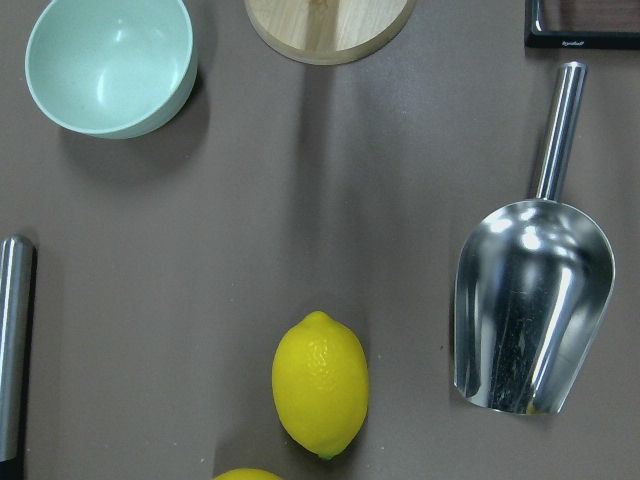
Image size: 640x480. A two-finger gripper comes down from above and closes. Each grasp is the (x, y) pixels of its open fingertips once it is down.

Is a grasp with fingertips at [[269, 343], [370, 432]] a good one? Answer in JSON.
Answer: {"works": true}

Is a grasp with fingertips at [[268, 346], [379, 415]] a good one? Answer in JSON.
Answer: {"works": true}

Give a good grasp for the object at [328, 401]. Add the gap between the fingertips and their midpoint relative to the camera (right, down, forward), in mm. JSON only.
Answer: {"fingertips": [[273, 335], [372, 429]], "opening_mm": 90, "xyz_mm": [0, 96, 311]}

